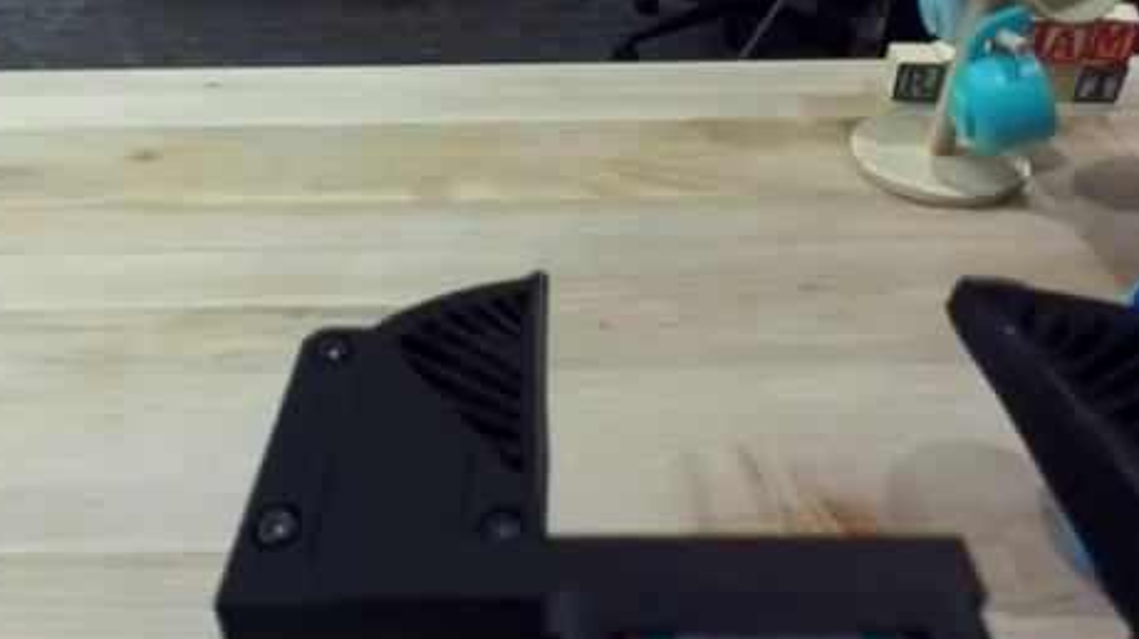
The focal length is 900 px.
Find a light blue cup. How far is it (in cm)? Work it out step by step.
Pixel: (1001, 95)
Edges: (977, 25), (1014, 146)
Span in the image = sqrt((1014 - 977)^2 + (146 - 25)^2) = 127 px
Actual span: about 6.7 cm
Depth = focal length * actual span / span in the image = 900 * 6.7 / 127 = 47.5 cm
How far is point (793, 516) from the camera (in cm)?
33.2
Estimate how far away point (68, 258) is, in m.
0.456
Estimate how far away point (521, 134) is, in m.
0.537
